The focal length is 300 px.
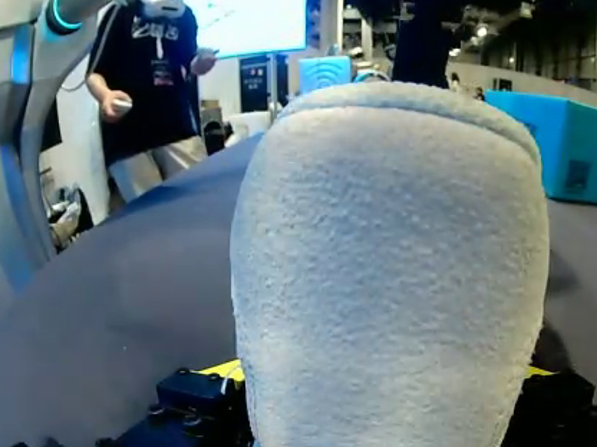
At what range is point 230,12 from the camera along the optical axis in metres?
1.555

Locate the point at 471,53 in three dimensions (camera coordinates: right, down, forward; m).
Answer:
(3.671, -4.106, 5.368)

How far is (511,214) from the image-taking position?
4.1cm

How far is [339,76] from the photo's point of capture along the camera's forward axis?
9.584 ft

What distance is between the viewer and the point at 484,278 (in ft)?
0.138

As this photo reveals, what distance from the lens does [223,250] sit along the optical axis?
26.6cm

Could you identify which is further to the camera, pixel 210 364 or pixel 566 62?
pixel 566 62

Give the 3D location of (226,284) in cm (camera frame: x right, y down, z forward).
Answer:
(-5.5, 4.3, 21.8)

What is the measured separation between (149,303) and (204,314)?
0.055 meters

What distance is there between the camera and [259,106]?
4.395m

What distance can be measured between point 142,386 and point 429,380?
0.160 meters

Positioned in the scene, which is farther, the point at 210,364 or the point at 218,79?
the point at 218,79

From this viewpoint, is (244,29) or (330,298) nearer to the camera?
(330,298)

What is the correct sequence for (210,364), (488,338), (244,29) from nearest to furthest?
(488,338), (210,364), (244,29)

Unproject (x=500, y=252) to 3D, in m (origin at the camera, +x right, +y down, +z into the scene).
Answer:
(0.033, 0.005, 0.042)

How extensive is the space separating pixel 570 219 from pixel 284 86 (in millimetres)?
4367

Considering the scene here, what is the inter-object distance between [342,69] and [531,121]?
2.942m

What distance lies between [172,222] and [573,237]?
1.456 ft

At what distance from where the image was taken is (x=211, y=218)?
1.114 ft

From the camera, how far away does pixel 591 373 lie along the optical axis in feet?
0.283

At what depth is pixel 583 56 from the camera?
11.211 feet

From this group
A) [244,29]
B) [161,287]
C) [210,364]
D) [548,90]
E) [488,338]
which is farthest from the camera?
[548,90]
